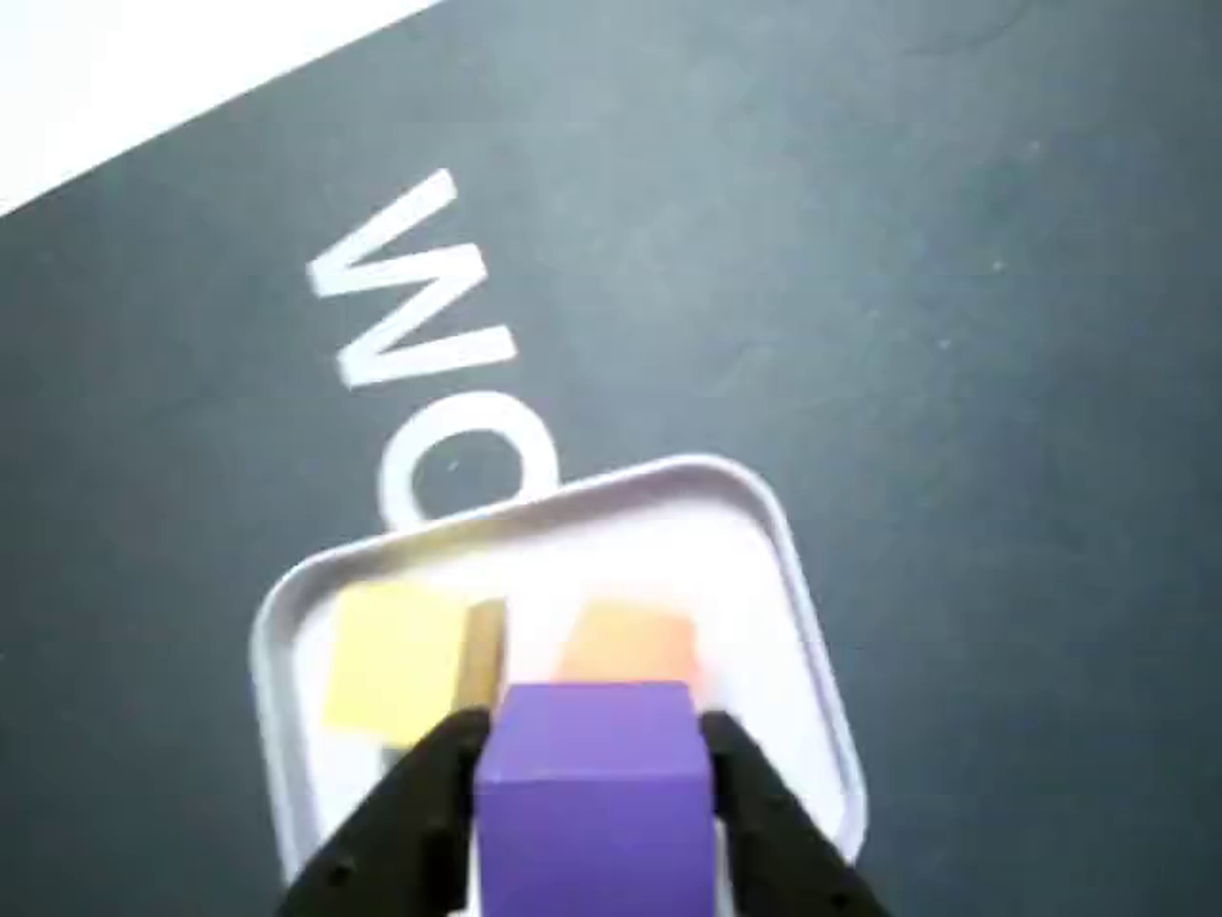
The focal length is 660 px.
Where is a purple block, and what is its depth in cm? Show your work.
Location: (594, 793)
Edge pixels: (474, 798), (715, 798)
Size in pixels = 715 - 474 = 241 px
Actual size ~ 3.1 cm
Distance from the camera = focal length * actual size / size in pixels = 660 * 3.1 / 241 = 8.5 cm
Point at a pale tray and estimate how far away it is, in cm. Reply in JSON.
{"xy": [554, 501], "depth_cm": 14.7}
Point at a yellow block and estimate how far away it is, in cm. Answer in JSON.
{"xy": [392, 660], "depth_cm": 12.8}
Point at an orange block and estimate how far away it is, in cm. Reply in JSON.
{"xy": [631, 639], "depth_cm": 13.6}
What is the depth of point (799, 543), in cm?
14.6
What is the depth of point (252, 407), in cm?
16.8
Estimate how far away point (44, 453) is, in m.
0.173
